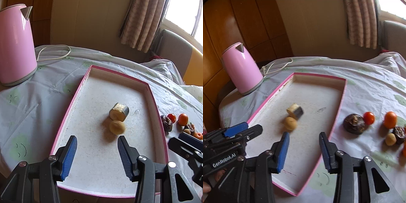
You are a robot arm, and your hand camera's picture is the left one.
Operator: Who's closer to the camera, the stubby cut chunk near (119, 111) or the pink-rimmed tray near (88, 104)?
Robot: The stubby cut chunk
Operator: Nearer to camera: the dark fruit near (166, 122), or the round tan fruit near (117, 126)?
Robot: The round tan fruit
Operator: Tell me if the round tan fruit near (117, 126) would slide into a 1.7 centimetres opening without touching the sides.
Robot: No
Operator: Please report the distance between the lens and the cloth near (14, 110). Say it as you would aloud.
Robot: Eighteen centimetres
